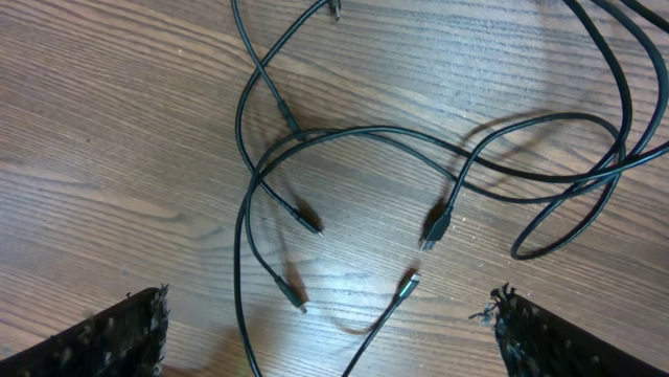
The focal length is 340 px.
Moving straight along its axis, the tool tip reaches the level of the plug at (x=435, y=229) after 0.175 metres.
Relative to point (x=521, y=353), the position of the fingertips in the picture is higher.
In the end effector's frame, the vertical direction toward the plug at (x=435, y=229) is down.
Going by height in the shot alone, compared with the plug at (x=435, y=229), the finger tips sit lower.
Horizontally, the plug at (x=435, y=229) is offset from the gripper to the right.
